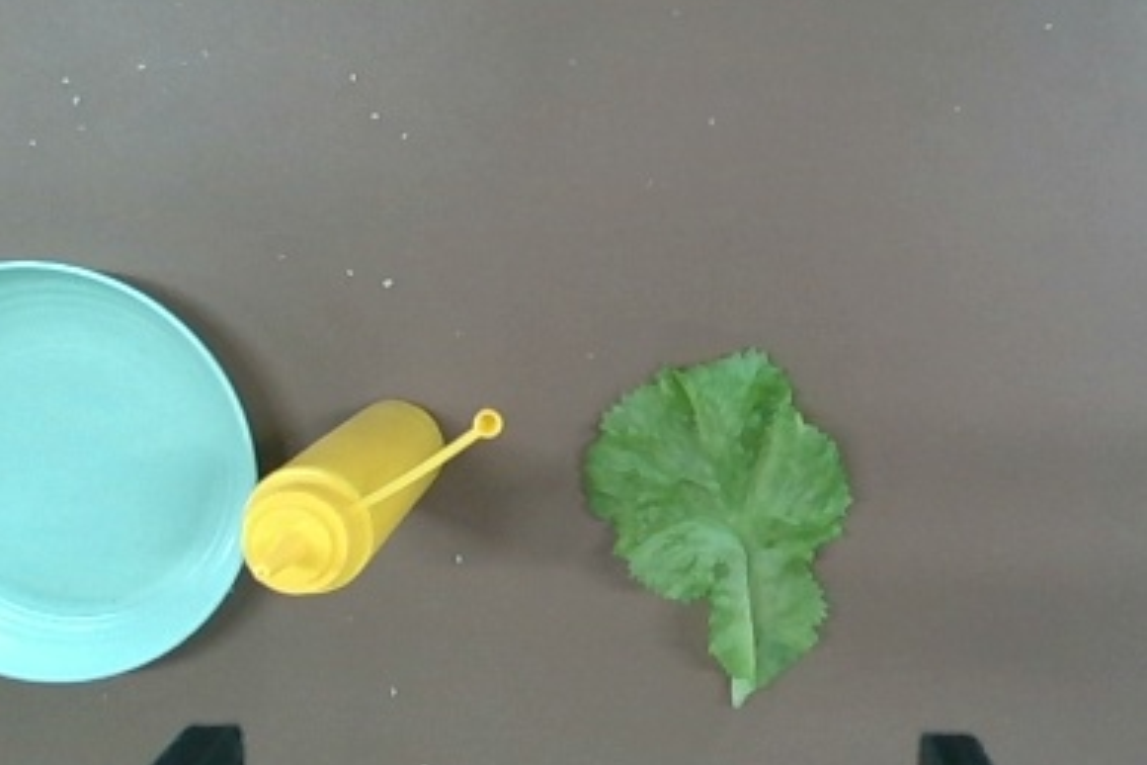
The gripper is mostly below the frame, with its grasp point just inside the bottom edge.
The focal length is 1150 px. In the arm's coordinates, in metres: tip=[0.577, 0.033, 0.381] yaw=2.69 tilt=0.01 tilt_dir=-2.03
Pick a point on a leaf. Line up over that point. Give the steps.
Leaf: at (715, 484)
Spot straight below the gripper: (638, 387)
Offset right in the picture ≈ 0.036 m
Offset up in the picture ≈ -0.046 m
Picture right, in the arm's axes = (cos(yaw), sin(yaw)) = (cos(2.69), sin(2.69)) = (-0.900, 0.436)
Picture up, in the arm's axes = (-sin(yaw), cos(yaw)) = (-0.436, -0.900)
Move = offset right · picture right + offset up · picture up = 0.036 · (-0.900, 0.436) + (-0.046) · (-0.436, -0.900) = (-0.012, 0.057) m
Target = tip + move = (0.577, 0.033) + (-0.012, 0.057) = (0.565, 0.090) m
Distance to move = √((-0.012)² + 0.057²) = 0.058 m
Already lined up (within 0.02 m)? 0.058 ≥ 0.02, so no
